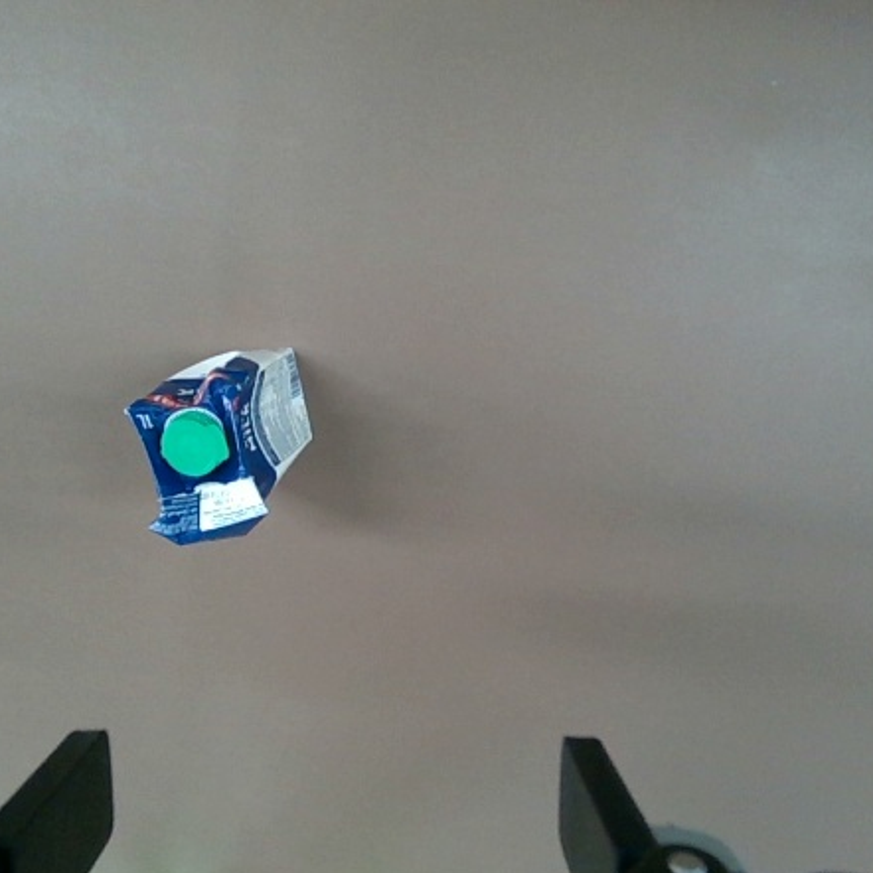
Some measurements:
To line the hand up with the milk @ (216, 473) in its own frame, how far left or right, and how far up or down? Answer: You'd move 7.7 centimetres left and 3.6 centimetres up.
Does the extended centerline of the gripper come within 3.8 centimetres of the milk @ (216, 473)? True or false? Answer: false
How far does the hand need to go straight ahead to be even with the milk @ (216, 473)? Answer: The milk @ (216, 473) is 22.9 centimetres ahead.
